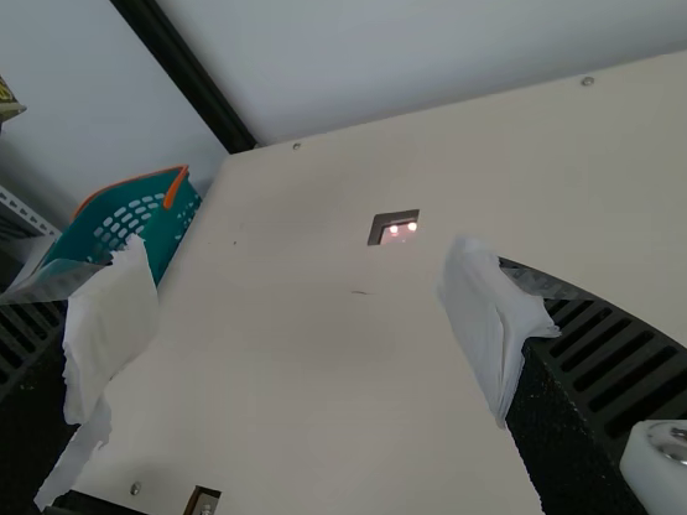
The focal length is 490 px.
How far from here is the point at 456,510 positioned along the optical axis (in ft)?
1.264

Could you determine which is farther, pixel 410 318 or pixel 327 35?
pixel 327 35

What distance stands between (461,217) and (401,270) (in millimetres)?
93

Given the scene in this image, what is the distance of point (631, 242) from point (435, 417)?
0.804 ft

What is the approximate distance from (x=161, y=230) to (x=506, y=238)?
21.31 inches

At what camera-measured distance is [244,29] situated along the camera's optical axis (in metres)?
0.749

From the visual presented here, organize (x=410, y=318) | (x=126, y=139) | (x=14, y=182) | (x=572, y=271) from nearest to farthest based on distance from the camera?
(x=572, y=271), (x=410, y=318), (x=126, y=139), (x=14, y=182)

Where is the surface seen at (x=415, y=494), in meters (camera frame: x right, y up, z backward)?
(0.061, -0.201, -0.407)

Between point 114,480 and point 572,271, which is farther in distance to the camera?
point 114,480

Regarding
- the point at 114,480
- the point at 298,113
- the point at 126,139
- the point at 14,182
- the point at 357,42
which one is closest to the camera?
the point at 114,480

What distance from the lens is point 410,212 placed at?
2.006 feet

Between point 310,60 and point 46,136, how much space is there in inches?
28.44

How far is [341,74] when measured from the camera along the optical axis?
77.0 centimetres

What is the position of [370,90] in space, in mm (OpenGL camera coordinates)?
(43, 263, -778)

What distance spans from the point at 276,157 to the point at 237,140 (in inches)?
4.52

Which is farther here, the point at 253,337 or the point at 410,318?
the point at 253,337

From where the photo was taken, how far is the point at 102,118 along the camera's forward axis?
39.35 inches

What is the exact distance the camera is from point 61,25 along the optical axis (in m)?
0.829

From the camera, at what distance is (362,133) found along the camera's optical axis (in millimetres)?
761

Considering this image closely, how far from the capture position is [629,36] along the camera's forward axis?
0.614m

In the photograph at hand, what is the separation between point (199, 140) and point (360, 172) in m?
0.437

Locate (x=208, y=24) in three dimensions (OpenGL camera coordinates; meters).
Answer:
(-0.211, 0.364, -0.757)

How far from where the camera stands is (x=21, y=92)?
1001mm
